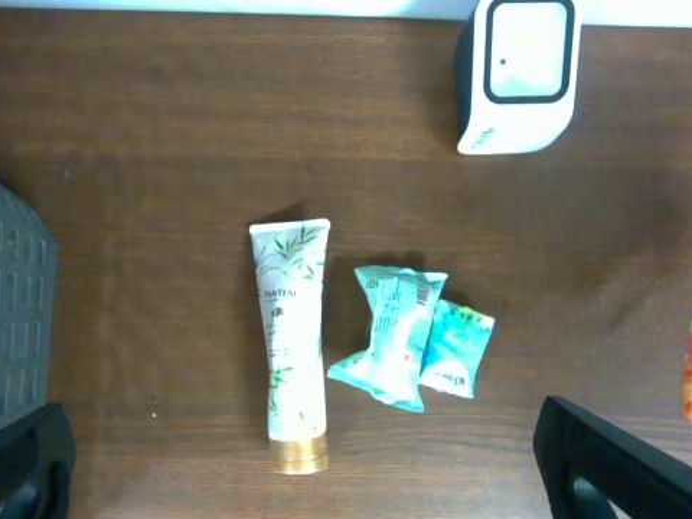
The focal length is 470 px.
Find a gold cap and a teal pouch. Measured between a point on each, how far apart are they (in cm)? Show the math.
Gold cap: at (299, 456), depth ≈ 37.8 cm
Teal pouch: at (379, 369), depth ≈ 38.4 cm
Offset in the image plane ≈ 9.5 cm
Depth offset = 38.4 - 37.8 = 0.6 cm
Distance = √(offset in the image plane² + depth offset²) = √(9.5² + 0.6²) = 9.5 cm
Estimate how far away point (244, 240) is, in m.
0.443
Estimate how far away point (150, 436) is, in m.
0.419
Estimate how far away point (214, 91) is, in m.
0.461
